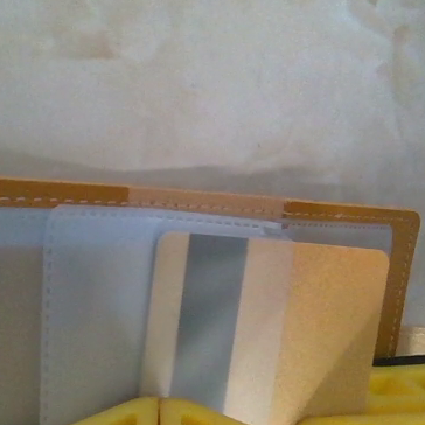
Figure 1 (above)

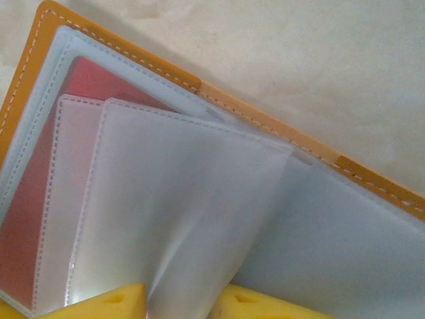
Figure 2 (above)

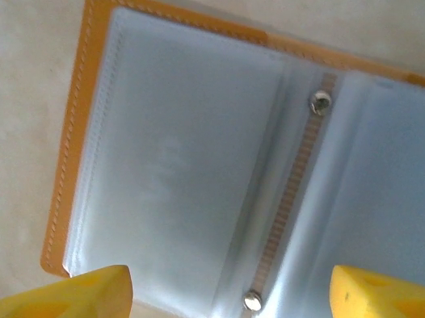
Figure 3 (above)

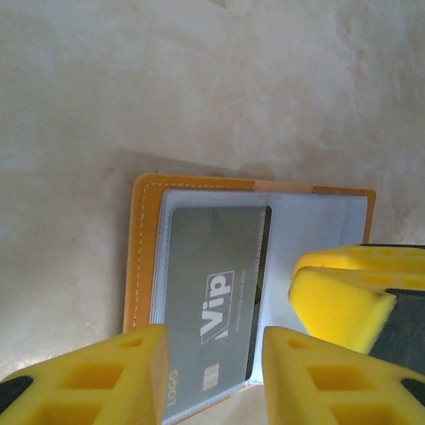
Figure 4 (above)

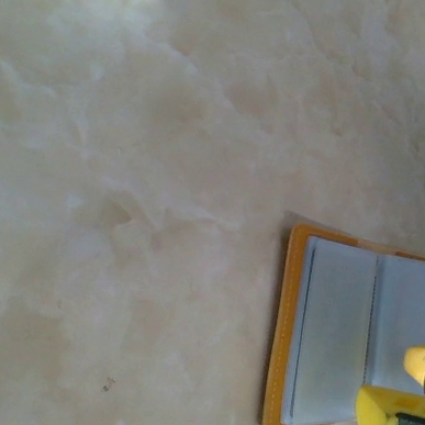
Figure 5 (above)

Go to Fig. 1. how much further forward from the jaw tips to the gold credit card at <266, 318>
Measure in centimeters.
Approx. 1.1 centimeters
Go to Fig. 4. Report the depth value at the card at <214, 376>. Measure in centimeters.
Approx. 14.9 centimeters
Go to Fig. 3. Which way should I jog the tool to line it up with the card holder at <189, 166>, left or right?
Left
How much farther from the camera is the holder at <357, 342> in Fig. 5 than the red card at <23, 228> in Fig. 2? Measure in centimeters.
14.0 centimeters
